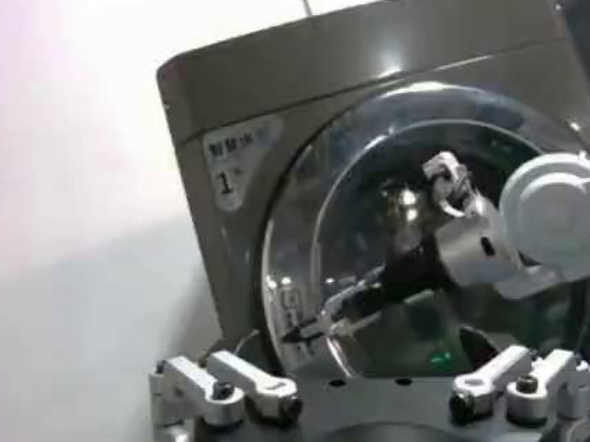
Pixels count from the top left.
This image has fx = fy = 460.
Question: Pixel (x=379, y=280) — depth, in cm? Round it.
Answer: Approximately 44 centimeters.

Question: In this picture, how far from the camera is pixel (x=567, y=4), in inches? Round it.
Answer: Approximately 32 inches.

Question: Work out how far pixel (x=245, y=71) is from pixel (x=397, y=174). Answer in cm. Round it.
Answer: Approximately 27 centimeters.

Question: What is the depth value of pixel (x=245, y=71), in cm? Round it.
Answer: Approximately 68 centimeters.

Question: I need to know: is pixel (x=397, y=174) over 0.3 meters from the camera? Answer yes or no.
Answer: Yes.

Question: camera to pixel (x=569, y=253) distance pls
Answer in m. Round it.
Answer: Approximately 0.35 meters.

